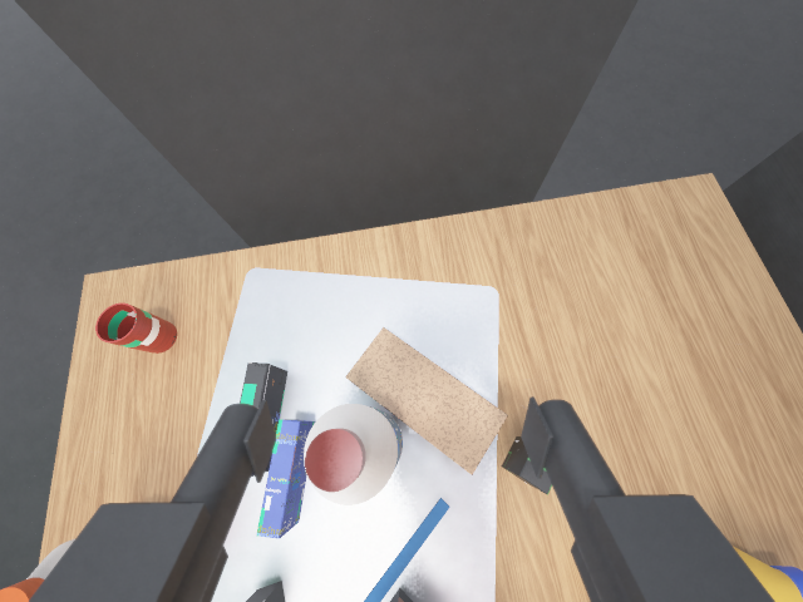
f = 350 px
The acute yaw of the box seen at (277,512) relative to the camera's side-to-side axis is 85 degrees.
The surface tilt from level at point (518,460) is 90 degrees.
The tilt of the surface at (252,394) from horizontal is 0 degrees.
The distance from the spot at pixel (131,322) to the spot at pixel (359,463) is 12.1 inches.
